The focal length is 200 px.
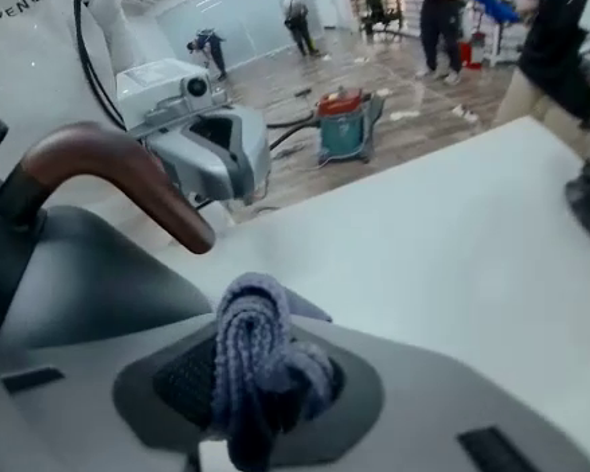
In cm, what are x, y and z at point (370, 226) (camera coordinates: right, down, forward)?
(8.7, -1.0, 23.5)

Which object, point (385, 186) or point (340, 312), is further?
point (385, 186)

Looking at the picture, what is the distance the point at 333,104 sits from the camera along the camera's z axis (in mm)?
1091

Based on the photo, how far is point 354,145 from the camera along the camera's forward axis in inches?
50.08

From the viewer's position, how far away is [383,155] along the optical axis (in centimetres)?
136.9

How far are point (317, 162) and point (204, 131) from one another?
1427 millimetres

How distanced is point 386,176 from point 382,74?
2.861 metres

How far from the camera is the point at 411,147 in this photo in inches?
53.29

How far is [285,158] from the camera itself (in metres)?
1.572

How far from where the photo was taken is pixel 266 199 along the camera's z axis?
1.385 meters

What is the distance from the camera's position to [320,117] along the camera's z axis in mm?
1195

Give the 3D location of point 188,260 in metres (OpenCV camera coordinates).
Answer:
(-0.145, 0.036, 0.254)

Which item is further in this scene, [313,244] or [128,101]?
[313,244]

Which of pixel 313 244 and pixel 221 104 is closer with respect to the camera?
pixel 221 104

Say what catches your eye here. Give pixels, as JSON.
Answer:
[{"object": "bunched blue cloth", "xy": [258, 377]}]

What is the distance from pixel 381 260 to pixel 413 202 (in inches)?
3.46

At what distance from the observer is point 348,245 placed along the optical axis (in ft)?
0.750

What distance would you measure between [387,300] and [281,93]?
297.1cm
